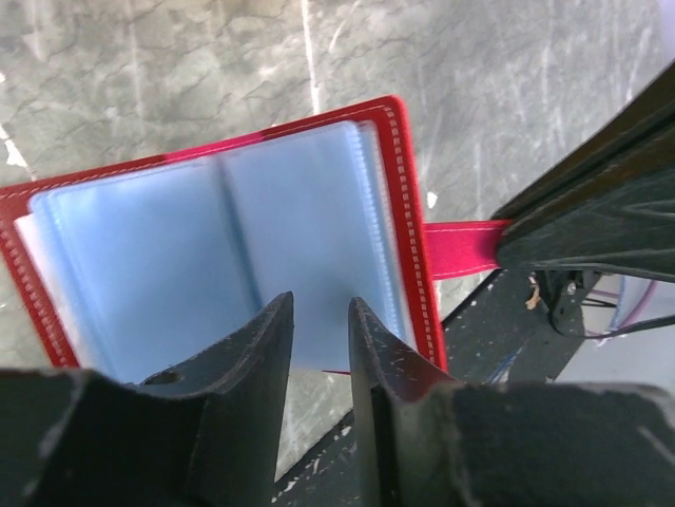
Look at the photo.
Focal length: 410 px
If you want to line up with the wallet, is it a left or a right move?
left
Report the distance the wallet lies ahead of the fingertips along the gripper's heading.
0.8 cm
